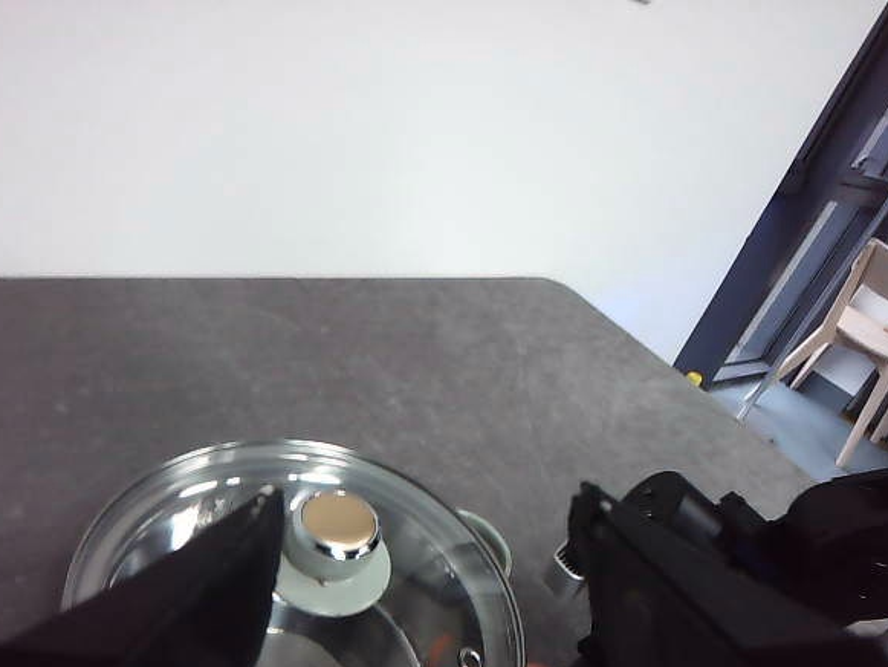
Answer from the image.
The side-to-side move that centers the gripper on the lid is 25mm to the left.
The vertical component of the lid's offset from the gripper axis, in the wrist image, is 262mm down.
